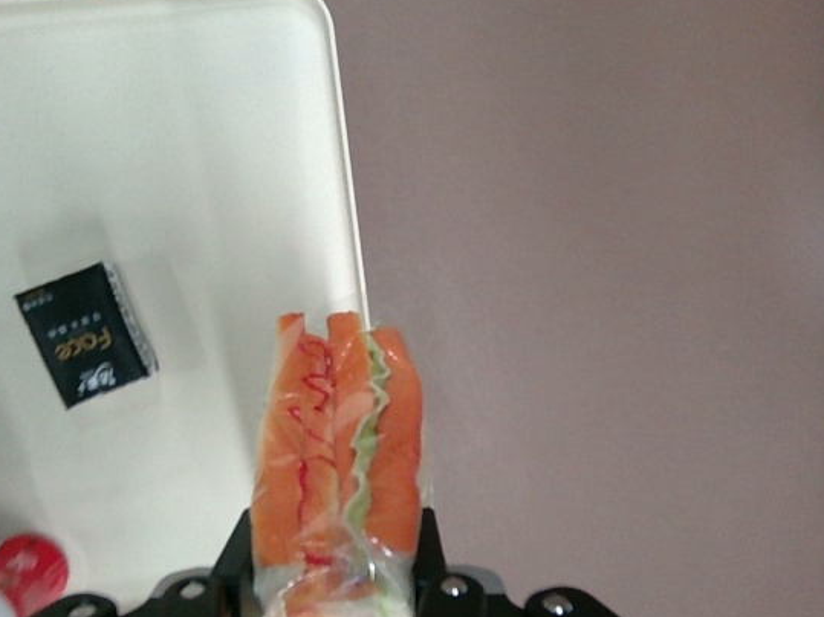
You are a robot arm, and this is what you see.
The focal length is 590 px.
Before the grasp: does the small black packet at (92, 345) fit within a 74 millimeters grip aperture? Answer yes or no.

yes

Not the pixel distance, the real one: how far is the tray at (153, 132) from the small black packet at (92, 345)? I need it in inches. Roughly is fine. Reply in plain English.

distance from the tray at (153, 132) to the small black packet at (92, 345) is roughly 5 inches

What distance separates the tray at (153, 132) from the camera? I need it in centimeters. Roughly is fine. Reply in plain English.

The camera sees the tray at (153, 132) at a depth of 36 centimeters.

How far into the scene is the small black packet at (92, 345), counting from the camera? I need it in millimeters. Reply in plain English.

In this image, the depth of the small black packet at (92, 345) is roughly 336 millimeters.

